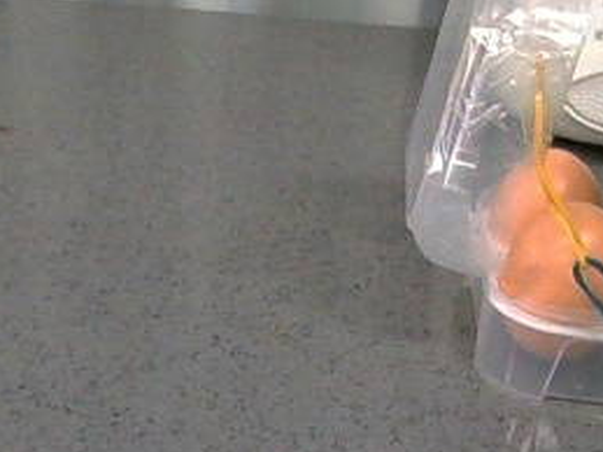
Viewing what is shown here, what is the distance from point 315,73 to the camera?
661 millimetres

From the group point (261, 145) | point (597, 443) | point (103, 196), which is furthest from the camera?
point (261, 145)

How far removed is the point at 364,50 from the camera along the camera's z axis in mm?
717

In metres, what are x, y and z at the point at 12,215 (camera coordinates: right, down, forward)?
(-0.135, -0.005, 0.428)

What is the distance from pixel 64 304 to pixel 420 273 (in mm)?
152

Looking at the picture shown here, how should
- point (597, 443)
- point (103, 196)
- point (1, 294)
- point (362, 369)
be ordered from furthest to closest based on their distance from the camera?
point (103, 196)
point (1, 294)
point (362, 369)
point (597, 443)

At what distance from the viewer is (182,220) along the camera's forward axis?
0.437 m

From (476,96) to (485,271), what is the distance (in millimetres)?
63

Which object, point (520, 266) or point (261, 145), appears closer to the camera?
point (520, 266)

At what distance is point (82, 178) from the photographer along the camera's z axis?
46.9 centimetres

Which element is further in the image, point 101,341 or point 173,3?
point 173,3

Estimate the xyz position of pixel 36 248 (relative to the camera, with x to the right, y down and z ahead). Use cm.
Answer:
(-11.6, 1.0, 40.2)

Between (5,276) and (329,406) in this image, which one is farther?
(5,276)

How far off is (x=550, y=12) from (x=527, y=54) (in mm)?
14

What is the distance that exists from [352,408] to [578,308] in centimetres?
8.2

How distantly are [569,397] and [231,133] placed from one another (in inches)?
10.83

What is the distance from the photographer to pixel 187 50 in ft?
2.245

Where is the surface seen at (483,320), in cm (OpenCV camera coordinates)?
(6.5, 3.5, 33.9)

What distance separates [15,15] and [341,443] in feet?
1.805

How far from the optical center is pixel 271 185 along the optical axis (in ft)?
1.577

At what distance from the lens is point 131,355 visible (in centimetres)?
33.4

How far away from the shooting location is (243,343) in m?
0.347

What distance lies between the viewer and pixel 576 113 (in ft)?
1.701
